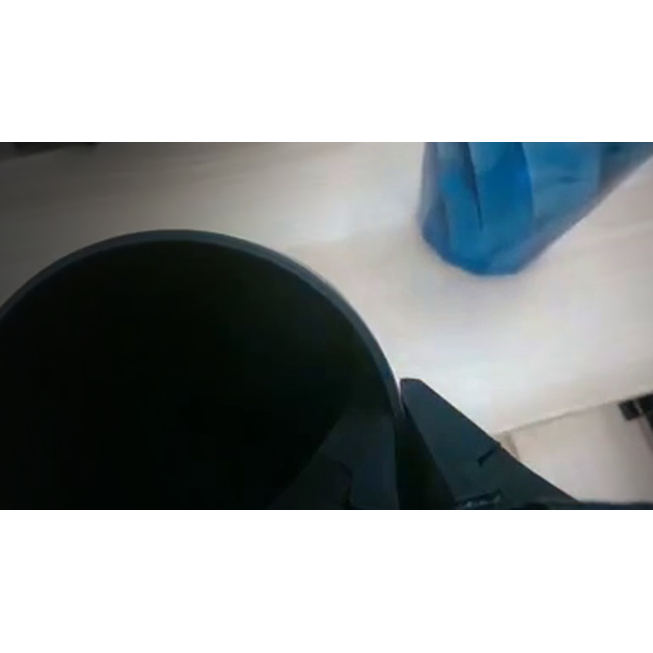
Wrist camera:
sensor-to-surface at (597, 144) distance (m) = 0.159
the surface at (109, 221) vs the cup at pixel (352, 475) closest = cup at pixel (352, 475)
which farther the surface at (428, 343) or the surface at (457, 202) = surface at (428, 343)
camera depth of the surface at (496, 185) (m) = 0.193
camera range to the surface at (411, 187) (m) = 0.285
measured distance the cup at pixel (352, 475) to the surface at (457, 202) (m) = 0.171
